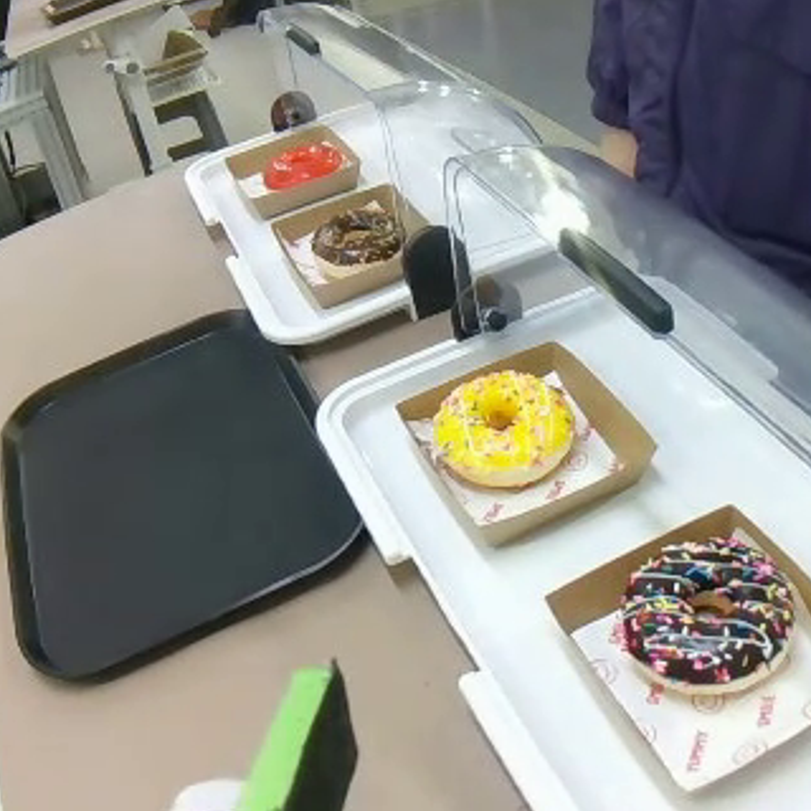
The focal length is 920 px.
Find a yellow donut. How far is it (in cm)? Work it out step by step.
Position in the image: (500, 424)
Edge pixels: (434, 429), (574, 429)
Size in pixels = 574 - 434 = 140 px
Real size ≈ 8.8 cm
Distance = focal length × real size / size in pixels = 920 × 8.8 / 140 = 57.8 cm
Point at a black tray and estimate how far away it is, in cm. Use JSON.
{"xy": [176, 495], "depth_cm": 63.0}
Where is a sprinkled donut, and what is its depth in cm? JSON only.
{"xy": [710, 619], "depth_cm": 45.1}
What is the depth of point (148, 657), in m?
0.52
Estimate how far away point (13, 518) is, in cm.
63.5
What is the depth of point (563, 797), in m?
0.41
